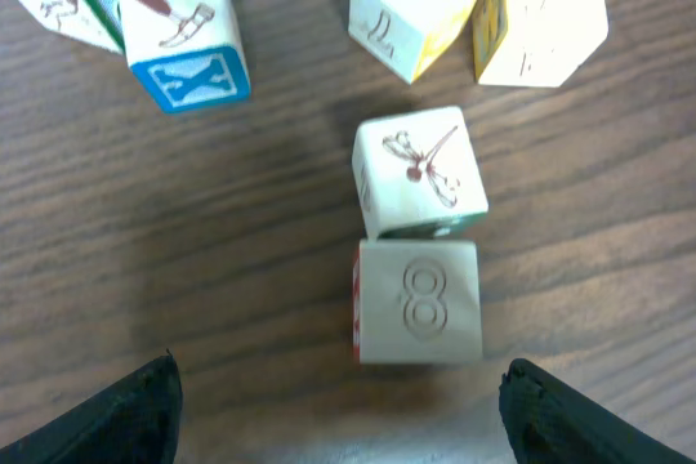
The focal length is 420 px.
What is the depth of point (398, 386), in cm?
12.8
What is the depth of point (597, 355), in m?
0.132
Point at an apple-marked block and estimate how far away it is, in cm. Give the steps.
Position in the image: (182, 43)
Endpoints: (127, 60), (240, 39)
Size in the image = √((240 - 127)² + (60 - 39)²) = 115 px
Real size ≈ 3.2 cm
Distance = focal length × real size / size in the image = 420 × 3.2 / 115 = 11.7 cm
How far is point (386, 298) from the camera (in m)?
0.104
